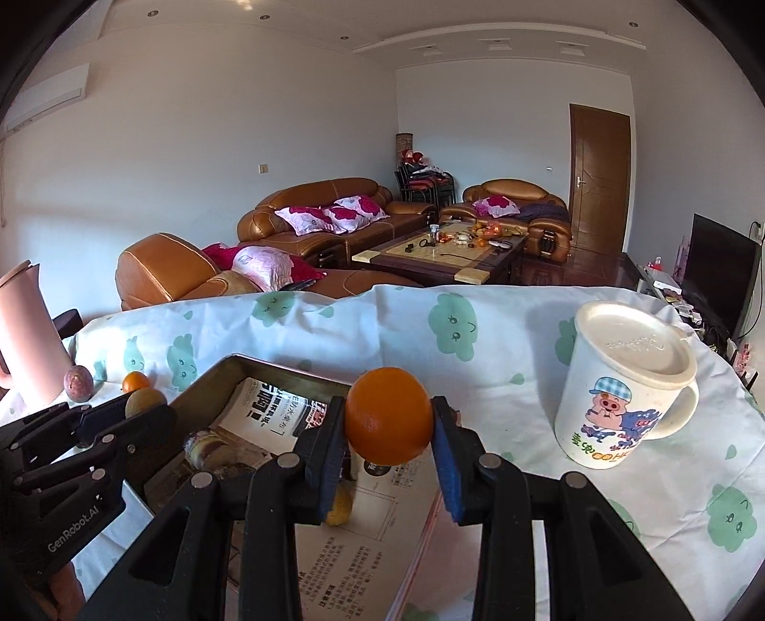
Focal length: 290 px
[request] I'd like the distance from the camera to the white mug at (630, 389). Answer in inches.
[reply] Looks like 4.6 inches.
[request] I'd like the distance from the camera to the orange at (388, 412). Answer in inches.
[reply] Looks like 3.9 inches.
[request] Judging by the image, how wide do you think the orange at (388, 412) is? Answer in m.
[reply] Probably around 0.032 metres.
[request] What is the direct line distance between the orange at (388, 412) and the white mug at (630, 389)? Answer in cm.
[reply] Best guess: 13.4 centimetres.
